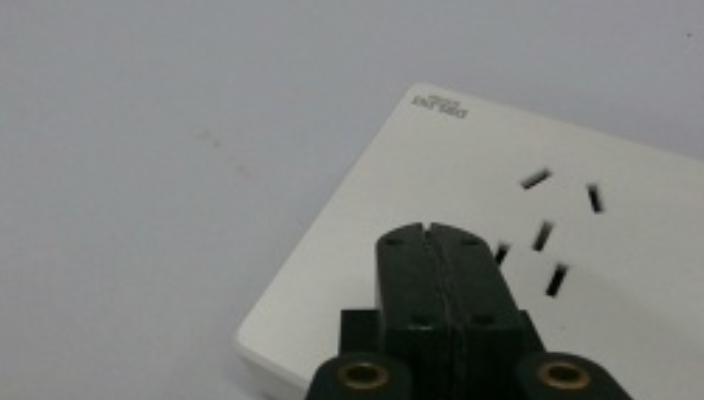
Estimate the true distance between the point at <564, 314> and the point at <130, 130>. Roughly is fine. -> Approx. 15 cm
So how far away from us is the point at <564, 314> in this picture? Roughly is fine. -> Approx. 12 cm
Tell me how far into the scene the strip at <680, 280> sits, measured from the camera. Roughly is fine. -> Approx. 12 cm
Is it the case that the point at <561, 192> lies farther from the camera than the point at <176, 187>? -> No
